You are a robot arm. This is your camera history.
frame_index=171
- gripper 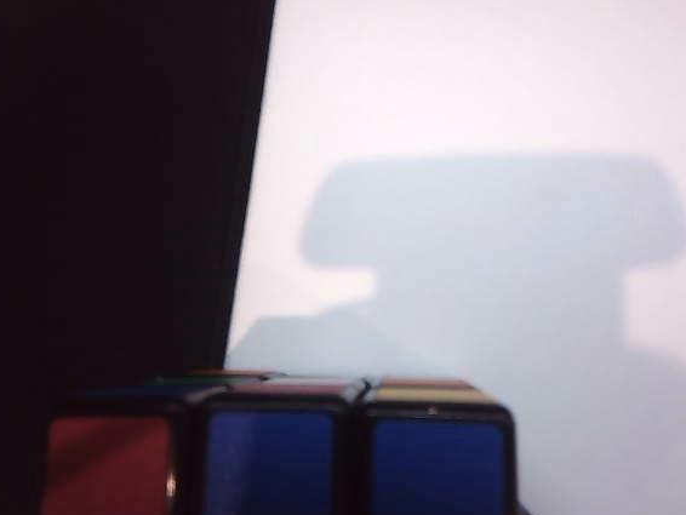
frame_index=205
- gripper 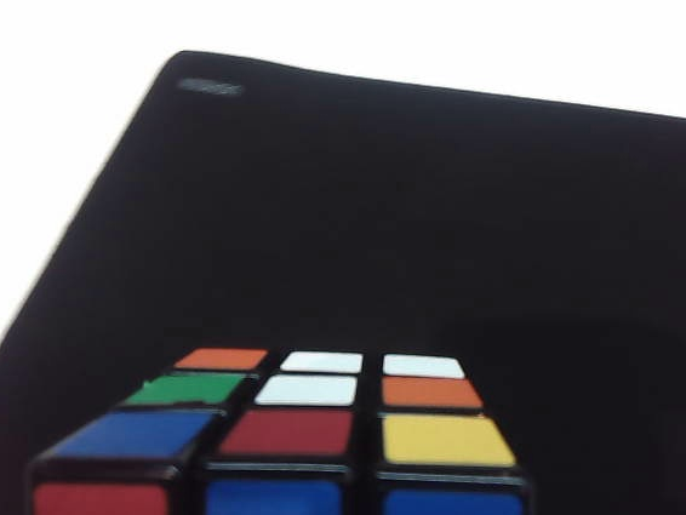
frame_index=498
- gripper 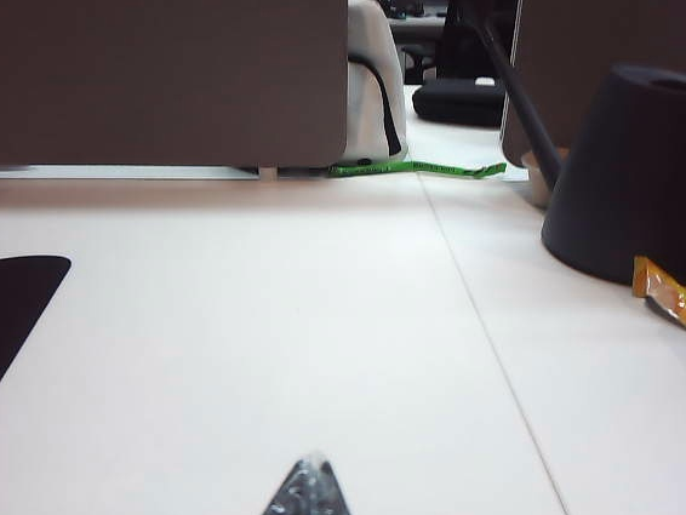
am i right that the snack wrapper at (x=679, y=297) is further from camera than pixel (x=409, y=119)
no
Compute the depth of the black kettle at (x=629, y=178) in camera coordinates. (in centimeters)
About 45.5 cm.
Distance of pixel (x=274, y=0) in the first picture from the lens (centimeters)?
Maybe 14.0 cm.
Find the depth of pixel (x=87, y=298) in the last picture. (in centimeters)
Close to 45.6 cm.
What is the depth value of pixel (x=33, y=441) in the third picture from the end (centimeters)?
The camera is 13.6 cm from pixel (x=33, y=441) in the third picture from the end.
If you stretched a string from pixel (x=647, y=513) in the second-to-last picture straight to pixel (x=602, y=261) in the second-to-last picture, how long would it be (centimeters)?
The distance is about 8.0 cm.
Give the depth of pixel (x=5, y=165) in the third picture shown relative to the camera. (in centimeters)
About 69.9 cm.
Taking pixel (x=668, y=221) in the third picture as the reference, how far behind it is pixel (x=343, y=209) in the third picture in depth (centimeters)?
Something like 18.1 cm.
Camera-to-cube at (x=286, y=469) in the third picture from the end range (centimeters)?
About 7.2 cm.
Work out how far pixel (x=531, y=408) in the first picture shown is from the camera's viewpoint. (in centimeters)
About 11.7 cm.
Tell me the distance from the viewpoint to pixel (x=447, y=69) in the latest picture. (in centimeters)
300.3 cm, roughly.
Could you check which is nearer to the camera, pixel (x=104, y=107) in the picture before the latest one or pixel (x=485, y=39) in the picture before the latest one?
Pixel (x=485, y=39) in the picture before the latest one, it seems.
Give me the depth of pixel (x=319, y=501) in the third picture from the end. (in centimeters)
Around 7.1 cm.
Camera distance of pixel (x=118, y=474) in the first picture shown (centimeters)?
7.3 cm from the camera.
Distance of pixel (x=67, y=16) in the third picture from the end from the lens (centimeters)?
The depth is 15.0 cm.
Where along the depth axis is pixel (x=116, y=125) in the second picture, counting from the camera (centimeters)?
The camera is 30.3 cm from pixel (x=116, y=125) in the second picture.
